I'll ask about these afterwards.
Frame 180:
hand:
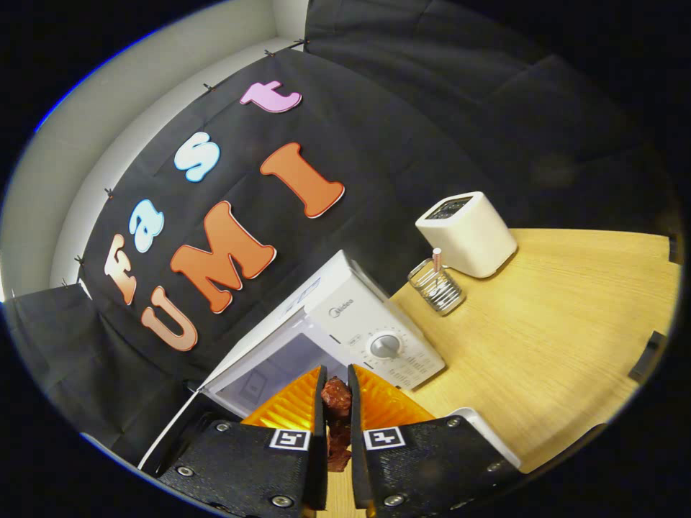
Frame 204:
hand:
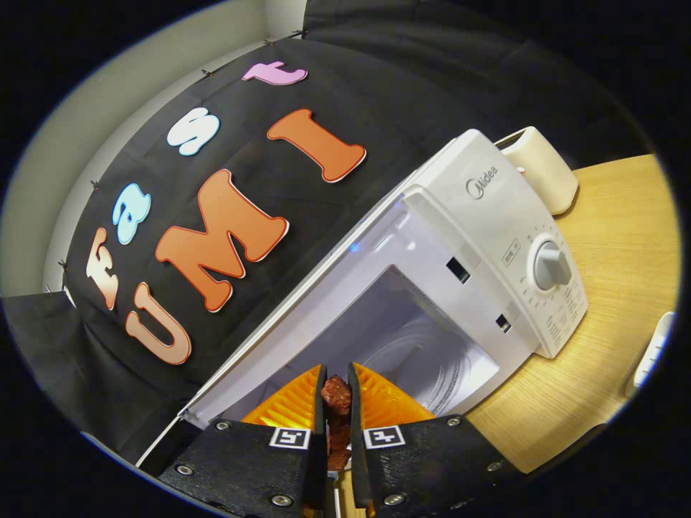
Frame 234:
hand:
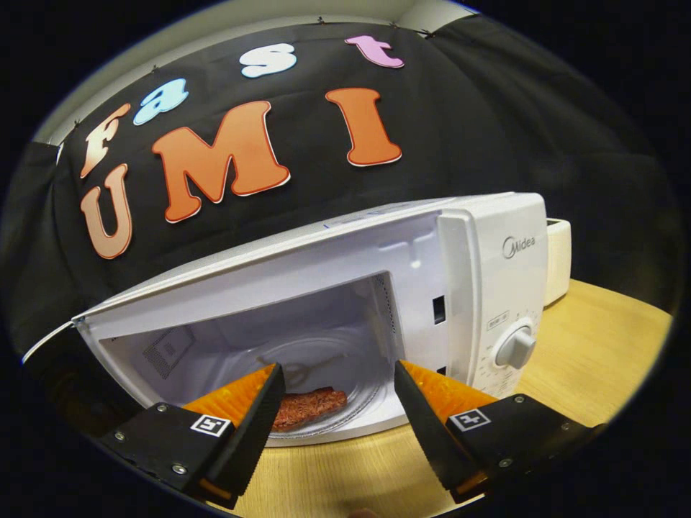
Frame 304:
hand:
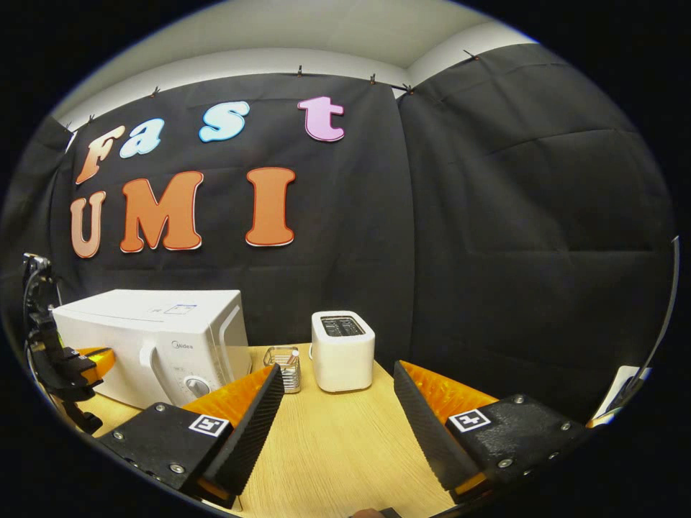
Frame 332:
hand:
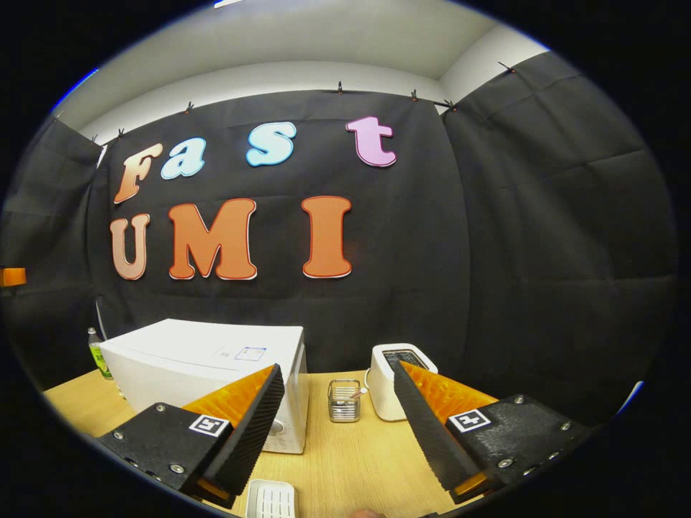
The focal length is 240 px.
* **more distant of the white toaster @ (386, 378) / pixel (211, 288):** pixel (211, 288)
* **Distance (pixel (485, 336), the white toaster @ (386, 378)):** 52.0 centimetres
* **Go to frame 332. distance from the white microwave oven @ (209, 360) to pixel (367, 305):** 51.7 centimetres
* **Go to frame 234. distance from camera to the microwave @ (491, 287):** 10.8 centimetres
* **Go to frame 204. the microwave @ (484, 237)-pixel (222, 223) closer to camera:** the microwave @ (484, 237)
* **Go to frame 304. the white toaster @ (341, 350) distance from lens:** 40.8 centimetres
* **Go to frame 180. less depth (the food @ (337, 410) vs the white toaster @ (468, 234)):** the food
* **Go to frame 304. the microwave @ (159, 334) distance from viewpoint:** 22.5 centimetres
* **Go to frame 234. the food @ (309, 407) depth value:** 18.8 centimetres
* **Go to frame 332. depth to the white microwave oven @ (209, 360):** 28.9 centimetres
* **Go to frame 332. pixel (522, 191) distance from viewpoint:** 57.9 centimetres
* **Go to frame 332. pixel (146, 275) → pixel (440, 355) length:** 116.0 centimetres
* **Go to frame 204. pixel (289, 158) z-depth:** 53.9 centimetres
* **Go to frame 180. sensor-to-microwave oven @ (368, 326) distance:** 26.7 centimetres
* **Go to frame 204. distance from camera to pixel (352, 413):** 7.6 centimetres
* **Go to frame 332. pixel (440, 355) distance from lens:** 74.2 centimetres
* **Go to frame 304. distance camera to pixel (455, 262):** 72.0 centimetres
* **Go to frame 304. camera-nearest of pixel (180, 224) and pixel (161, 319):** pixel (161, 319)
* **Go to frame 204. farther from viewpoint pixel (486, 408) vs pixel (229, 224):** pixel (229, 224)
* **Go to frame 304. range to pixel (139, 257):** 54.4 centimetres
